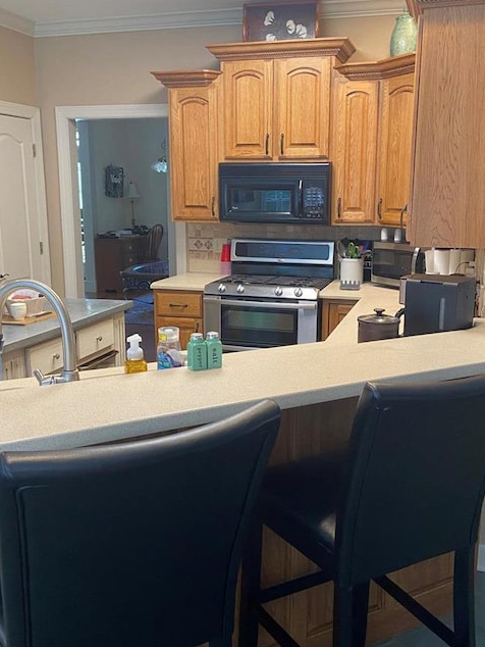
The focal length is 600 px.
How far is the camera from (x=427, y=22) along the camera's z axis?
2.20 m

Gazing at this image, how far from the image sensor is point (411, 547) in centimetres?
135

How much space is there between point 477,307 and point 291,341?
57.9 inches

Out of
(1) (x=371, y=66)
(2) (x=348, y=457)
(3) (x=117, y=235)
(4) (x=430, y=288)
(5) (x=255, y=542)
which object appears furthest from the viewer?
(3) (x=117, y=235)

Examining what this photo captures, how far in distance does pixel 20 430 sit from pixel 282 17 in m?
3.60

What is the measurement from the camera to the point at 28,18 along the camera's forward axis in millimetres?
4420

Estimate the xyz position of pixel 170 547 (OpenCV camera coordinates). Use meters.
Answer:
(-0.12, 0.37, 1.01)

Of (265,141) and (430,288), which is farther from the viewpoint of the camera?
(265,141)

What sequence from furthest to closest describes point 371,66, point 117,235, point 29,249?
point 117,235, point 29,249, point 371,66

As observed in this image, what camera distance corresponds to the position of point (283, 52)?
3780mm

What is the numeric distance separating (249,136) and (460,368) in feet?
9.14

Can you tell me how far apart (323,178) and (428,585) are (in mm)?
2563

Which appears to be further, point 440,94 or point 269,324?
point 269,324

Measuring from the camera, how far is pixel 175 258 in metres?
4.69

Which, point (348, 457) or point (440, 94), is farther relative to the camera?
point (440, 94)

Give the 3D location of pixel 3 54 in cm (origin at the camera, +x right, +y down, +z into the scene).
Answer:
(-174, -196, 437)

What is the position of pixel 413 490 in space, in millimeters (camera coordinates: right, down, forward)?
(366, 357, 1286)

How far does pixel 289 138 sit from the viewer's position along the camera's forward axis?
389cm

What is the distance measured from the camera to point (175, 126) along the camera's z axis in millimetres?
4092

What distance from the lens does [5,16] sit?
4280 millimetres

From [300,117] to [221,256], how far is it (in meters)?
1.16

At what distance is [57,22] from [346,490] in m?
4.45

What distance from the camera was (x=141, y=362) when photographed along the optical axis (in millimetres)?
1590
